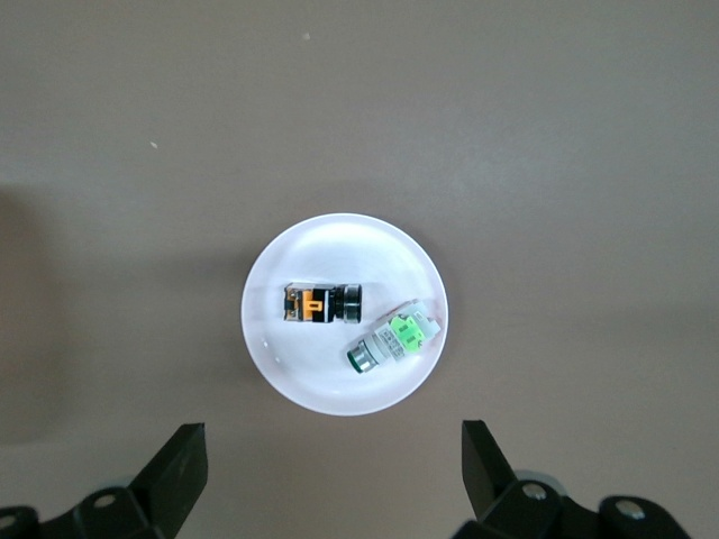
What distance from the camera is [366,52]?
0.373 meters

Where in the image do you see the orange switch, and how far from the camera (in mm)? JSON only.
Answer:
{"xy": [321, 304], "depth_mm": 365}

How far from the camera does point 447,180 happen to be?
384 millimetres

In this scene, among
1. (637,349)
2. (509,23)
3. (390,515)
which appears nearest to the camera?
(509,23)

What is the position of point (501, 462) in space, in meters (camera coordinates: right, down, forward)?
(0.038, 0.052, 0.119)

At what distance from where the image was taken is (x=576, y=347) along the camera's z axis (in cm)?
39.6

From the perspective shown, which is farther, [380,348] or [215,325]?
[215,325]

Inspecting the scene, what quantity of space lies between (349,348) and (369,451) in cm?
10.6

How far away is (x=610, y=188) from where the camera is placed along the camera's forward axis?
0.378 meters

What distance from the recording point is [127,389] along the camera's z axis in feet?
1.384

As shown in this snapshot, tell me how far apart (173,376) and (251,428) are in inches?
3.55

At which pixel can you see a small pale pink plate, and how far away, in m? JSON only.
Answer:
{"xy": [338, 399], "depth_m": 0.402}

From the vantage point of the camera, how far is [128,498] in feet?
0.344

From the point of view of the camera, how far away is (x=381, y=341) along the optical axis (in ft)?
1.235

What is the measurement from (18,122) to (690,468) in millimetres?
701

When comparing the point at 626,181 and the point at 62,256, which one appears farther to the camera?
the point at 62,256

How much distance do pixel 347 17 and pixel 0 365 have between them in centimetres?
46.6

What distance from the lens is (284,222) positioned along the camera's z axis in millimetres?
395

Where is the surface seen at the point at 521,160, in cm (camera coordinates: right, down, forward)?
(13.9, -9.7, 37.8)
